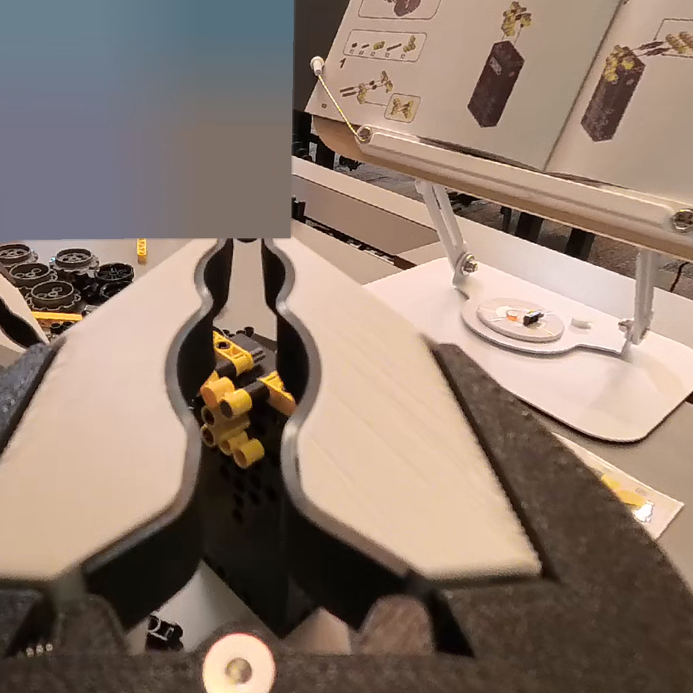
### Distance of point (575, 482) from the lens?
8.1 centimeters

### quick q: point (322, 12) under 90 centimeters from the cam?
Yes

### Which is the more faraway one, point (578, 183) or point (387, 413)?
Point (578, 183)

